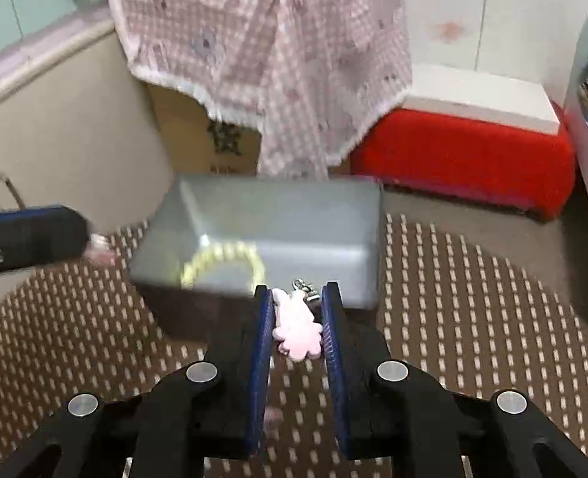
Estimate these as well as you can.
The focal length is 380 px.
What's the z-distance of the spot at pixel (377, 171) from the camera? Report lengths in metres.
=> 1.286
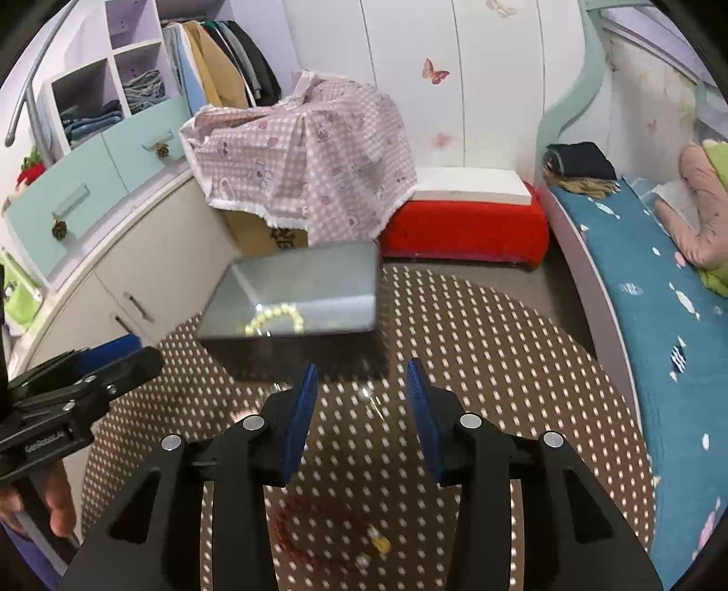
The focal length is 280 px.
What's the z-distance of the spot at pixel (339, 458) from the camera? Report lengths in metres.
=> 0.176
